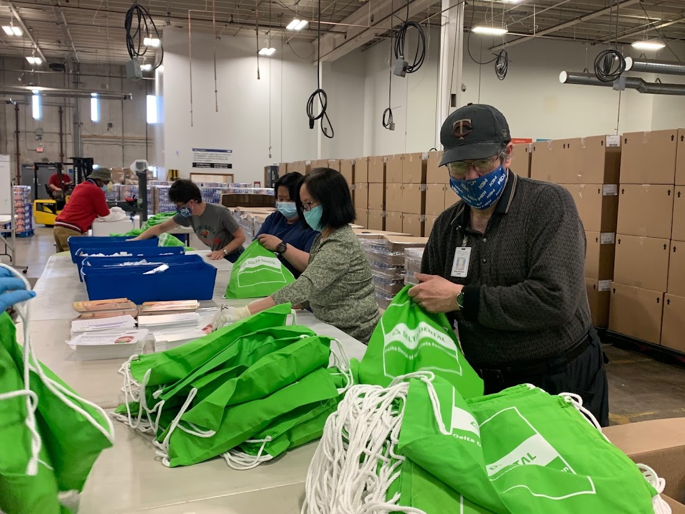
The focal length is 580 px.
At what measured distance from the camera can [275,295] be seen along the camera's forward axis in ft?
8.09

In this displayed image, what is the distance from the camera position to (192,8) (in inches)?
498

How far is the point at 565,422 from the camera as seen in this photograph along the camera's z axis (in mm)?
1072

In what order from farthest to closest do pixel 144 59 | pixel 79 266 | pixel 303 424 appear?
pixel 144 59 → pixel 79 266 → pixel 303 424

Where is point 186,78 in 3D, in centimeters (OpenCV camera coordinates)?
(-366, -418, 1354)

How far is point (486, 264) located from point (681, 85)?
12.1 m

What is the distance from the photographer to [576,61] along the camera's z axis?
46.8 ft

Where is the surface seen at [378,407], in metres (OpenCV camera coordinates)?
(0.07, 0.29, 1.10)

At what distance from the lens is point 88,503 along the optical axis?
115cm

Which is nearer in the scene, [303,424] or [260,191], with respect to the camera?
[303,424]

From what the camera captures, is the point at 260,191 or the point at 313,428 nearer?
the point at 313,428

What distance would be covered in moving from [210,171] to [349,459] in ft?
44.0

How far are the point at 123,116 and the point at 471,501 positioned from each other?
21371mm

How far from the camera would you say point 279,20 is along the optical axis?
13.4 m

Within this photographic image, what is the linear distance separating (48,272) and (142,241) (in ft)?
2.12

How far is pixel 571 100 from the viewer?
46.0 feet

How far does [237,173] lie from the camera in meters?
14.2

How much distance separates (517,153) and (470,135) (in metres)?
4.74

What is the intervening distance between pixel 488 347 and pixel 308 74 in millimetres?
13915

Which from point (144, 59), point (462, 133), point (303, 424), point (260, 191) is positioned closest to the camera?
point (303, 424)

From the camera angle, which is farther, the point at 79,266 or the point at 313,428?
the point at 79,266

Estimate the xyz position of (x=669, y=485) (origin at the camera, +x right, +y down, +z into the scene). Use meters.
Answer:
(0.76, 0.53, 1.35)

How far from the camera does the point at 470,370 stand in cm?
155
